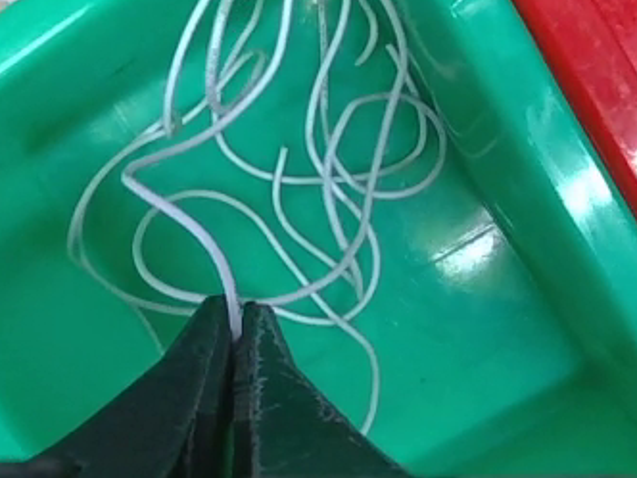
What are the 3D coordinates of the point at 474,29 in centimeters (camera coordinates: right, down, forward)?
(2.4, -3.3, 11.6)

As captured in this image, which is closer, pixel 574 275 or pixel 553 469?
pixel 574 275

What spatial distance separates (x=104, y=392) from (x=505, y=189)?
3.88 inches

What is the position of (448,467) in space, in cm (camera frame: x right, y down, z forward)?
(3.6, 6.4, 21.6)

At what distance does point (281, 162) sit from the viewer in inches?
7.64

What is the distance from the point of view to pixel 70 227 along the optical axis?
0.626ft

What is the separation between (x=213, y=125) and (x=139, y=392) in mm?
104

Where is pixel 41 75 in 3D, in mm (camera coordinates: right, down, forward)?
(-48, -28, 126)

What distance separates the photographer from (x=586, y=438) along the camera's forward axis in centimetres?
19.8

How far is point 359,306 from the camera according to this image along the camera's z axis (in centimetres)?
20.4

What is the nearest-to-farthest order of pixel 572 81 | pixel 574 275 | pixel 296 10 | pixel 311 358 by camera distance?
pixel 572 81
pixel 574 275
pixel 296 10
pixel 311 358

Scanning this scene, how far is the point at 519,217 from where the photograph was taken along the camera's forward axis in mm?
162

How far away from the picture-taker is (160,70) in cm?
18.8

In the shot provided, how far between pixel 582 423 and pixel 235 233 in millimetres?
104

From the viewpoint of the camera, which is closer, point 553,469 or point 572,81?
point 572,81

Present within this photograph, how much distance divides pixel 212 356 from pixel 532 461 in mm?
123

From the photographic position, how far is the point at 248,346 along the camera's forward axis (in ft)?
0.382

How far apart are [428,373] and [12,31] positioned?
0.468 ft

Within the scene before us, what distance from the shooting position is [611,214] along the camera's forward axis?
12.3cm

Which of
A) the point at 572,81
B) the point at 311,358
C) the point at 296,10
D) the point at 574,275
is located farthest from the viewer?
the point at 311,358

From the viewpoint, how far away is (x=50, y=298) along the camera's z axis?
0.168m

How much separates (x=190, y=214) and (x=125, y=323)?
0.033 metres
